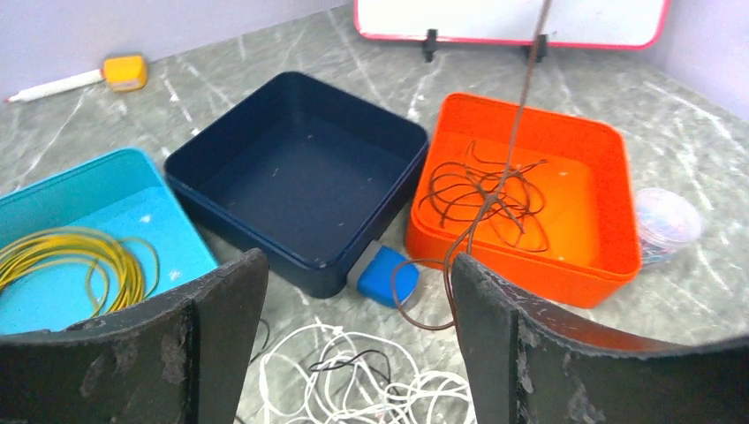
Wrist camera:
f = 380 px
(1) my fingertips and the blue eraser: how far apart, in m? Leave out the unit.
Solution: 0.171
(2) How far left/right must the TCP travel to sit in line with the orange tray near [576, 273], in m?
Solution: right 0.162
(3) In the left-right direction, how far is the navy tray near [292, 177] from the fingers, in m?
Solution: left 0.080
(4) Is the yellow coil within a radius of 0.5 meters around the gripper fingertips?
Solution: Yes
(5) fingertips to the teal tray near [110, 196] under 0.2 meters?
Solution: No
